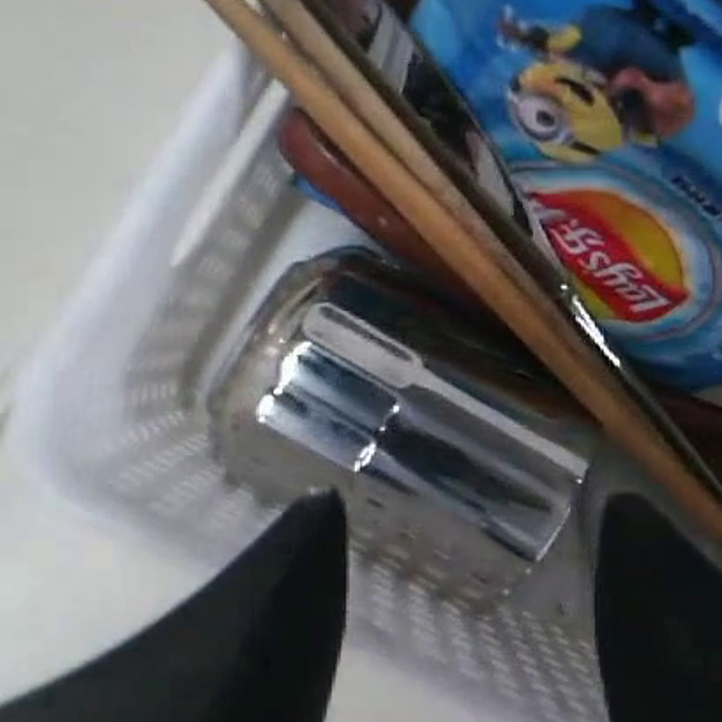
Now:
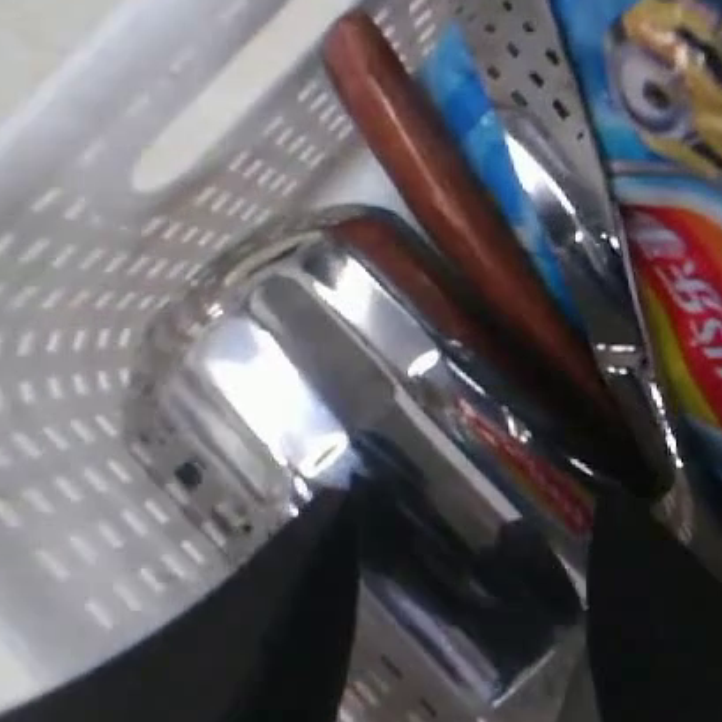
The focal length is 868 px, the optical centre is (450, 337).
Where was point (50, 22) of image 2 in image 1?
[30, 91]
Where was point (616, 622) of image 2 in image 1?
on the gripper
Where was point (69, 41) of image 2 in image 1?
[50, 105]
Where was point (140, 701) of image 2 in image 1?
on the gripper
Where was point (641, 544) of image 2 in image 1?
on the gripper
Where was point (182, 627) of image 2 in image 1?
on the gripper
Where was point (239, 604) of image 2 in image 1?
on the gripper
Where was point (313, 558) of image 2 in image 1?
on the gripper
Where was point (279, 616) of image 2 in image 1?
on the gripper
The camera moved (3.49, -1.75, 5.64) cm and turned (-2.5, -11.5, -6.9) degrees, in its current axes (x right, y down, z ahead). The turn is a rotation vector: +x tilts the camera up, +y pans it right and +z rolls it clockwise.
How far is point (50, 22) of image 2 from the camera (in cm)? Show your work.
Same point in image 1: (30, 91)
Lens distortion: small
Without the rotation = (30, 91) rotated by (2.5, 11.5, 6.9) degrees = (256, 32)
Disparity in x = 256 - 50 = 206 px
Pixels from centre = 256 - 450 = -194 px
Depth = (focal length × move right - pixels from centre × move ahead) / disparity = (868 × 3.49 - (-194) × 5.64) / 206 = (3029.32 - (-1094.16)) / 206 = 4123.48 / 206 = 20.0 cm
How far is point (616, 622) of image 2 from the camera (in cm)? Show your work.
Same point in image 1: it moves with the camera, so can't triangulate
Estimated depth ≈ 10.2 cm
